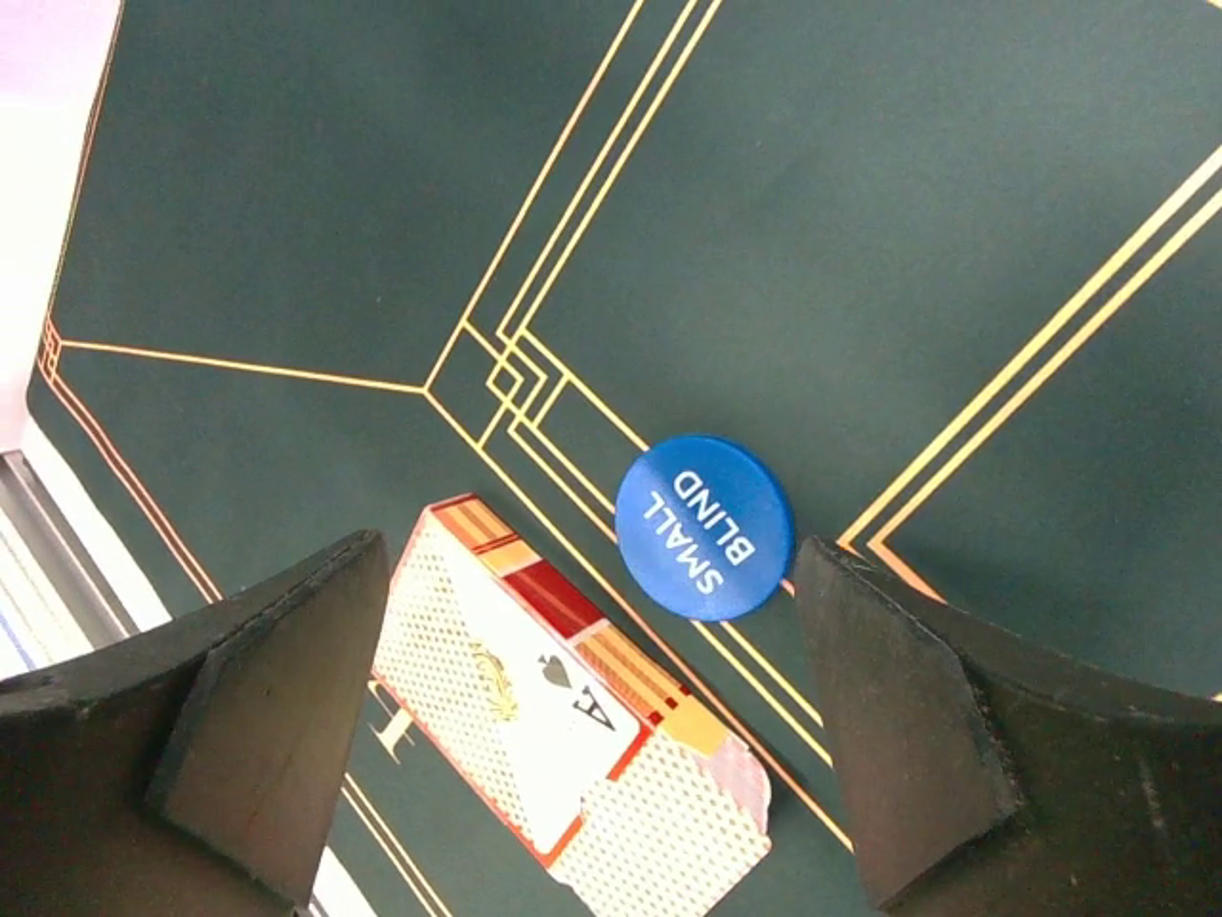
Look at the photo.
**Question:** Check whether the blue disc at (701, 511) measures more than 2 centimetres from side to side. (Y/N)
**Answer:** Y

